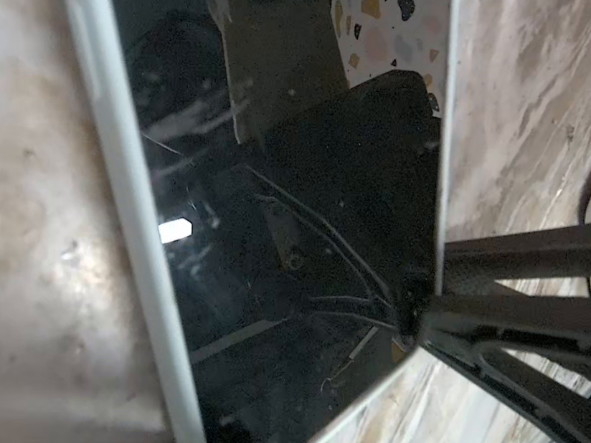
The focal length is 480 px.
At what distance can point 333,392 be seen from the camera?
0.109 metres

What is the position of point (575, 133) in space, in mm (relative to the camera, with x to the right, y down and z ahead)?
(99, -30, 194)

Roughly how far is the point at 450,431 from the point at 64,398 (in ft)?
0.500

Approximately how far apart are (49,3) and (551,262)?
0.373ft

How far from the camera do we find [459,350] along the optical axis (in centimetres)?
12.2

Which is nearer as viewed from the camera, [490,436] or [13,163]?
[13,163]

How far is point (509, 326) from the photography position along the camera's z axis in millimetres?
109

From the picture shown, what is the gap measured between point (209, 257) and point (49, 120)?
3.1cm

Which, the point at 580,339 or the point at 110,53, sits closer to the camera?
the point at 110,53

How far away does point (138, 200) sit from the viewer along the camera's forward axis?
2.68 inches

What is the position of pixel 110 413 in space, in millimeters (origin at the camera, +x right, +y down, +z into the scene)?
(-32, 31, 80)

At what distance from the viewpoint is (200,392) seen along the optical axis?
8.4 cm

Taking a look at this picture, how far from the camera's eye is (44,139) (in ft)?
0.200

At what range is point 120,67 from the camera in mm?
60

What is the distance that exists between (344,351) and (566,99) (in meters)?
0.126

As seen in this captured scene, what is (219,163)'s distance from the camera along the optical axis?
0.075 meters

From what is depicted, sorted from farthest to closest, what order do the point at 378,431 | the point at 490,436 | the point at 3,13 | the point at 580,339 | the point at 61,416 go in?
the point at 490,436, the point at 378,431, the point at 580,339, the point at 61,416, the point at 3,13

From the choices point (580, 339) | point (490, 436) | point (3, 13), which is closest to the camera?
point (3, 13)

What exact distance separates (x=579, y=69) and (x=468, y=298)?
0.352ft

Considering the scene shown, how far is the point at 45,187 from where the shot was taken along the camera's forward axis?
0.063 meters

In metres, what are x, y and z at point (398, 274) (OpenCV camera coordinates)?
(0.022, 0.011, 0.114)

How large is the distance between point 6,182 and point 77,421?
0.040 metres

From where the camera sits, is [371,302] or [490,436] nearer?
[371,302]
